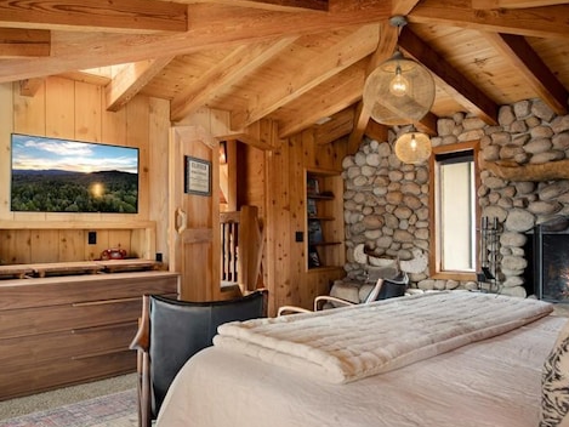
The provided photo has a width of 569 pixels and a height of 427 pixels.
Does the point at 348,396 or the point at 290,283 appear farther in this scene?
the point at 290,283

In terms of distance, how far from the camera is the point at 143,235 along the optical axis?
446cm

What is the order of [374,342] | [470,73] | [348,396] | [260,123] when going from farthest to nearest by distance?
[260,123] → [470,73] → [374,342] → [348,396]

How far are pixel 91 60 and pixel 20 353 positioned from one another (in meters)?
2.08

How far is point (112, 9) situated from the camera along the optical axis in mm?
2554

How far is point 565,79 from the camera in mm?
4111

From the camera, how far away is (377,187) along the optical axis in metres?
5.84

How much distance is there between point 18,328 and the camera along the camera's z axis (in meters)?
3.18

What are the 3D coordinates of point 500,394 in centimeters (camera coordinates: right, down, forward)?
(59, 50, 126)

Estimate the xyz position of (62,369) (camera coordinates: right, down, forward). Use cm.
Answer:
(-164, 115, 336)

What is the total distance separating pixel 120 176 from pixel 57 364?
1713 mm

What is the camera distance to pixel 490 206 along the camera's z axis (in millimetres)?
4769

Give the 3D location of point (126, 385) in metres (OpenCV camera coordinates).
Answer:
(-1.19, 1.29, 3.44)

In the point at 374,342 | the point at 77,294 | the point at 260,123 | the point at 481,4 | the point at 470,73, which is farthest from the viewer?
the point at 260,123

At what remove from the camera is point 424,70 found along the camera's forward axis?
8.93 ft

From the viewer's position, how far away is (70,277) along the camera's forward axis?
3.60 meters

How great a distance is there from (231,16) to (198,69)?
1.41 meters

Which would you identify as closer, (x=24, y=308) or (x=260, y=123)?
(x=24, y=308)

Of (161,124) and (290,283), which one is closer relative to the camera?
(161,124)

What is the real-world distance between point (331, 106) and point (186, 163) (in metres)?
1.77

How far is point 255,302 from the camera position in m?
2.31

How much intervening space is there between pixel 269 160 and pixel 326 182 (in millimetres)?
1298

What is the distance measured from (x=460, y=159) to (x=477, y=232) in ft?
2.84
